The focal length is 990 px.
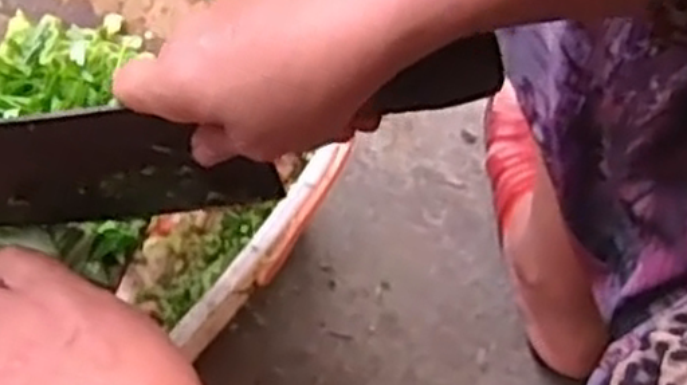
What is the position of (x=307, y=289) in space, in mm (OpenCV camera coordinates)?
(-28, 76, 779)

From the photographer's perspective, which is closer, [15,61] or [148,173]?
[148,173]

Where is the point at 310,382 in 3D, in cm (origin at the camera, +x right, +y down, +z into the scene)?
(-2.5, 14.4, 74.7)

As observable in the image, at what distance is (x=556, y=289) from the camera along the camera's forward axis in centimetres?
69.0

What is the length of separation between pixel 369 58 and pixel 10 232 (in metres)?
0.240

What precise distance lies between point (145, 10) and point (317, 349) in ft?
1.028

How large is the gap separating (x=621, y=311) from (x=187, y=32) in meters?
0.270

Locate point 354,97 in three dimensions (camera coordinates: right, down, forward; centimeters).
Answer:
(0.4, -3.5, 36.8)

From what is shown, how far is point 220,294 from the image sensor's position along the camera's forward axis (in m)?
0.547

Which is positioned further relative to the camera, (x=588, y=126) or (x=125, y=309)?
(x=588, y=126)

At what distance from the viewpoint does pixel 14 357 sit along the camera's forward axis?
43.1 centimetres

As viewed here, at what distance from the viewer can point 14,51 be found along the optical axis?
0.522 m

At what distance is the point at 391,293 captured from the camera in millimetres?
791

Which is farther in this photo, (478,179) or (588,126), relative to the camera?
(478,179)

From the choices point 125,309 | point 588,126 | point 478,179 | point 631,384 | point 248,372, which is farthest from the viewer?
point 478,179

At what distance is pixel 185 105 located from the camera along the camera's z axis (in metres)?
0.381

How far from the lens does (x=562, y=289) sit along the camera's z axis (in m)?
0.688

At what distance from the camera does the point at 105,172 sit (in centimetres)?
45.4

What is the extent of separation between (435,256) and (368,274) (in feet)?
0.188

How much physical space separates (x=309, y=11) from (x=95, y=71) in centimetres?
20.3

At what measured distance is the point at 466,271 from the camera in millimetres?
802

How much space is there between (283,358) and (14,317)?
329 mm

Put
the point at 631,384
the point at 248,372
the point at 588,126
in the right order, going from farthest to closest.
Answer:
the point at 248,372 → the point at 588,126 → the point at 631,384
